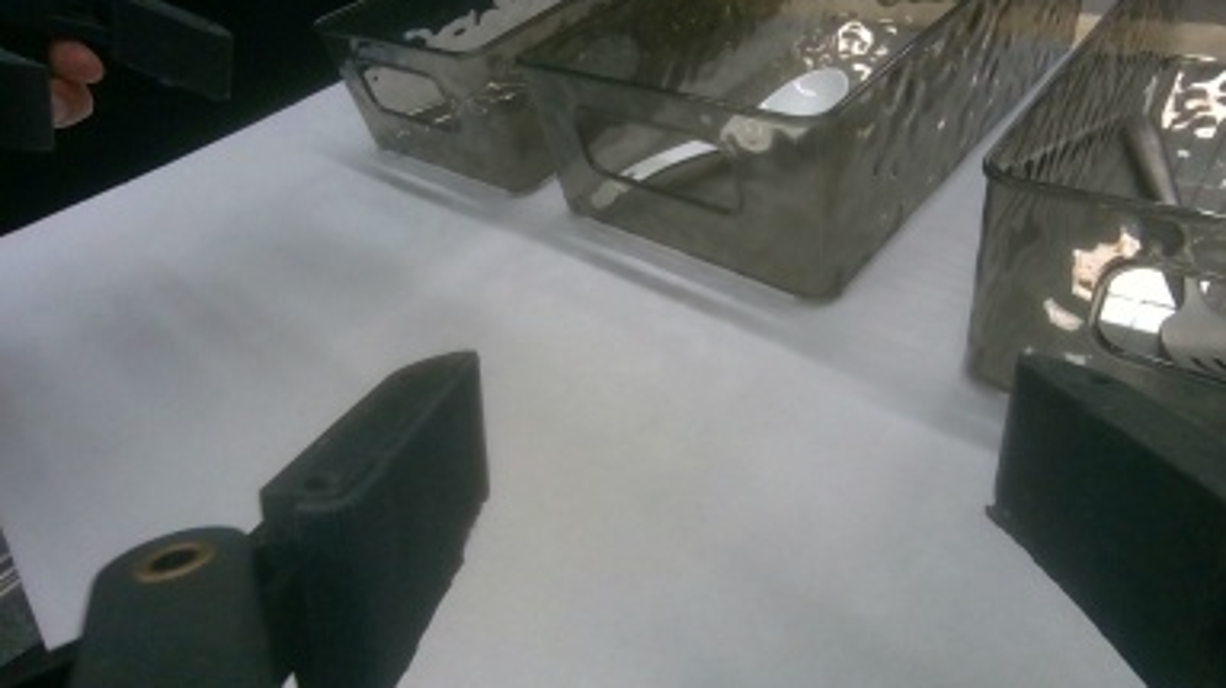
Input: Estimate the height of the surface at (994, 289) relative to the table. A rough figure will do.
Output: 4 centimeters.
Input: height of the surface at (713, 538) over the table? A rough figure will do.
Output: 0 centimeters.
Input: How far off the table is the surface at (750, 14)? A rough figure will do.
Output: 3 centimeters.
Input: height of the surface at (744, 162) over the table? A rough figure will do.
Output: 6 centimeters.
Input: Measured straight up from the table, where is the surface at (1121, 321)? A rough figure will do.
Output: 4 centimeters.
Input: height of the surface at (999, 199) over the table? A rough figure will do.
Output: 7 centimeters.
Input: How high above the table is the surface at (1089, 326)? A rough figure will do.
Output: 4 centimeters.
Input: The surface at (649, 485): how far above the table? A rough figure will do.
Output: 0 centimeters.
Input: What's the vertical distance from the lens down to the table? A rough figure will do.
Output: 18 centimeters.
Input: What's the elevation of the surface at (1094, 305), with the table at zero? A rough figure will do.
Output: 5 centimeters.
